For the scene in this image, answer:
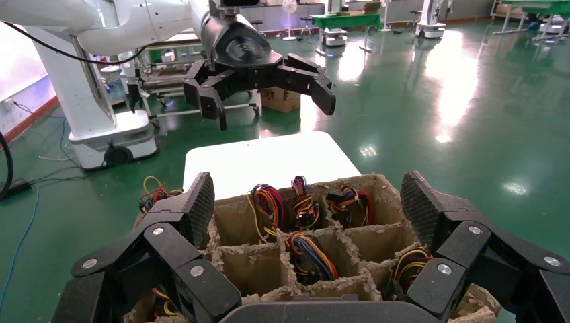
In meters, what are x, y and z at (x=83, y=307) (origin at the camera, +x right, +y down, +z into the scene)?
(-0.049, 0.034, 0.070)

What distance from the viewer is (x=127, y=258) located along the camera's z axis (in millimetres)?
92

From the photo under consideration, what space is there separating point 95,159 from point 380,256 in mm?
2254

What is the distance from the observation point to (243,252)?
0.406 m

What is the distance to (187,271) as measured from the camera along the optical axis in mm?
80

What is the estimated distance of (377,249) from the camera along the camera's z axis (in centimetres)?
45.0

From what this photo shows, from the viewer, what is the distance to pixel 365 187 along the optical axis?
19.92 inches

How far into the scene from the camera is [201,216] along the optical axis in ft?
0.411

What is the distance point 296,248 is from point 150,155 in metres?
2.194

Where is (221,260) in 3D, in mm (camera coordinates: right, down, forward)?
(-86, 125, 384)

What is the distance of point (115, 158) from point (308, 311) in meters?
2.447

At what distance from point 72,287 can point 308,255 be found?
0.310 metres

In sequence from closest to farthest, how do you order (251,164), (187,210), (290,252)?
1. (187,210)
2. (290,252)
3. (251,164)

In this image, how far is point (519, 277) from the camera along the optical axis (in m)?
0.089

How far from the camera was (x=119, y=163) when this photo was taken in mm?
2190

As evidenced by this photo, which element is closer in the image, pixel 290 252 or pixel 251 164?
pixel 290 252

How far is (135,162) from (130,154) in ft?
0.225

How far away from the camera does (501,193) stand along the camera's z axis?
5.566 ft

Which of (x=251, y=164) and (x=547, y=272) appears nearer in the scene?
(x=547, y=272)

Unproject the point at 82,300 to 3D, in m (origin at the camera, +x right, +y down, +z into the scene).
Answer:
(-0.051, 0.034, 0.072)

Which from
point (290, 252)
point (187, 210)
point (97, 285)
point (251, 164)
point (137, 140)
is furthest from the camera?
point (137, 140)

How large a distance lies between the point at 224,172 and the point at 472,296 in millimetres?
791

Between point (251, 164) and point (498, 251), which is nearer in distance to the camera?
point (498, 251)
